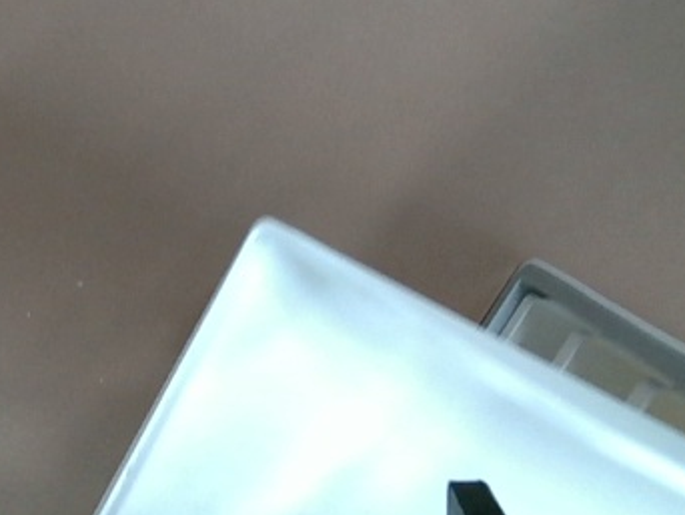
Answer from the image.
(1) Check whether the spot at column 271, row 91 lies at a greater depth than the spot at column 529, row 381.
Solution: Yes
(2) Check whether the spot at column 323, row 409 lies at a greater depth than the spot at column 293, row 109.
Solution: No
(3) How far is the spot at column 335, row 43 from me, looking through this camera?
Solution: 41.4 centimeters
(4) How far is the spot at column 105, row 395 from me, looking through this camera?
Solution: 44.6 centimeters
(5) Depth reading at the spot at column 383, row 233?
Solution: 44.2 centimeters
